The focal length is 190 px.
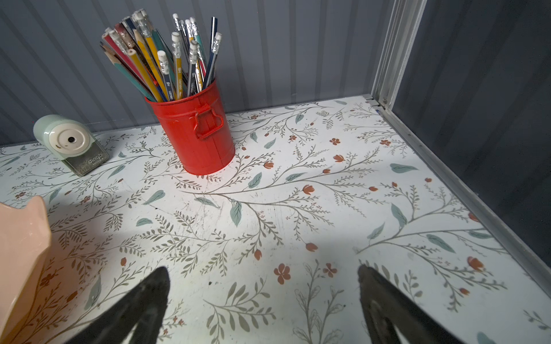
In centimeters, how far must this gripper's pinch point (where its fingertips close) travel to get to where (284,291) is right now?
10.3

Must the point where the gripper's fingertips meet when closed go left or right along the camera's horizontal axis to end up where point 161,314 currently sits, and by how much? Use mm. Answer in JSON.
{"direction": "left", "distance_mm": 45}

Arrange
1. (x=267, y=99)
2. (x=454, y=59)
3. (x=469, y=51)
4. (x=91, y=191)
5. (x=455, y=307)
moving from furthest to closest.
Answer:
(x=267, y=99)
(x=91, y=191)
(x=454, y=59)
(x=469, y=51)
(x=455, y=307)

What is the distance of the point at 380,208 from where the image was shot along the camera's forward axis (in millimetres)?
224

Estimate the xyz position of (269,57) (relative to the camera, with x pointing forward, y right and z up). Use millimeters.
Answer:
(396, 7, 212)

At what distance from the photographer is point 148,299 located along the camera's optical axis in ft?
0.25

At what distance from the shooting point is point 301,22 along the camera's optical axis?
0.36 meters

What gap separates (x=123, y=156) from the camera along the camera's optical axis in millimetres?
364

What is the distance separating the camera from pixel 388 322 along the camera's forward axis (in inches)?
3.11

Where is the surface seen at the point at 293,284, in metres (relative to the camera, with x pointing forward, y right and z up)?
(0.182, 0.026, -0.103)

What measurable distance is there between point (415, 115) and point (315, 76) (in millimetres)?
208

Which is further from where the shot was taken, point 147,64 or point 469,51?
point 469,51

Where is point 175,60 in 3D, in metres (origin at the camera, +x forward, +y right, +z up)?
(0.227, -0.106, 0.119)

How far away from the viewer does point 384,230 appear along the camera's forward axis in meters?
0.21

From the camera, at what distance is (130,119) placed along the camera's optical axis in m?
0.47

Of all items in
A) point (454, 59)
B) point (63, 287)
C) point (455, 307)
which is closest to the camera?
point (455, 307)

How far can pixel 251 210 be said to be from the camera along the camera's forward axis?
0.25m

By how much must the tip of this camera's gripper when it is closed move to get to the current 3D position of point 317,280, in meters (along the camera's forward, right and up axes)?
(0.087, 0.050, -0.049)

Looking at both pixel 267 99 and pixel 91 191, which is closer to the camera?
pixel 91 191

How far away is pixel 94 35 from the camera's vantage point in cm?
36.1

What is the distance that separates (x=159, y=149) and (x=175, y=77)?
0.579ft

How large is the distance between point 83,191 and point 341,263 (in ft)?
1.29

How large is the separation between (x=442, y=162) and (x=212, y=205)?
0.37 meters

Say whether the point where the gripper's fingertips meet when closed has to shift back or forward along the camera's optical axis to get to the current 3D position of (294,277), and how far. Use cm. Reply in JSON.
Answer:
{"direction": "forward", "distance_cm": 9.1}

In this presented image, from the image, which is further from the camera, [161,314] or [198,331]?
[198,331]

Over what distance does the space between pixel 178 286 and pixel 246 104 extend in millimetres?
368

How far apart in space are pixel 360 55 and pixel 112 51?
42.3 cm
